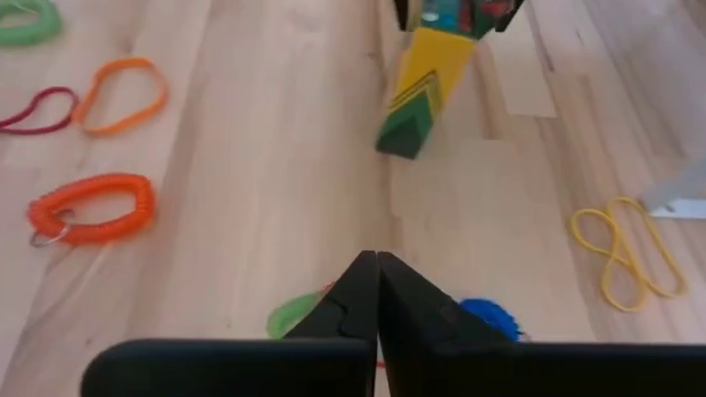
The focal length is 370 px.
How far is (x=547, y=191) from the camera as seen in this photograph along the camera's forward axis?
0.250m

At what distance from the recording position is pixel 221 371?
34mm

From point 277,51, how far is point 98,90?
0.125m

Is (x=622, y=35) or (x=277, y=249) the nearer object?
(x=277, y=249)

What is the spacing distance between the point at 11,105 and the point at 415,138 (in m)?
0.254

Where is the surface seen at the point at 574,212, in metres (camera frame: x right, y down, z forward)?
(0.146, 0.009, 0.245)

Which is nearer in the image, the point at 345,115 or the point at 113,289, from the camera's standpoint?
the point at 113,289

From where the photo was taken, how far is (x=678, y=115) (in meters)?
0.304

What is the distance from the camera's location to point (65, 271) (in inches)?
7.32

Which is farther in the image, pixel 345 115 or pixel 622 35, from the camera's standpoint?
pixel 622 35

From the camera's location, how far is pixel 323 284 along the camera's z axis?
0.657 ft

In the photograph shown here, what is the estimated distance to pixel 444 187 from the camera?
0.241 metres

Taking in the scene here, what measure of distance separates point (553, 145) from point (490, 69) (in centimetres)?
8.0

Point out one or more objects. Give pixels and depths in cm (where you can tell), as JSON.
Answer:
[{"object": "green band", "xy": [298, 317]}, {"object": "blue band", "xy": [485, 317]}, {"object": "yellow band", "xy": [623, 251]}, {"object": "red coil", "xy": [92, 208], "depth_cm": 20.1}, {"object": "orange band", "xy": [121, 92]}]

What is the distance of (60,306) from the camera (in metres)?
0.178

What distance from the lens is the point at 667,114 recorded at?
0.994ft

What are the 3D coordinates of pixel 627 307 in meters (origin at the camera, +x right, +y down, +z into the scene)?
(0.162, 0.064, 0.217)

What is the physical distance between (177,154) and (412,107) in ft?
0.478
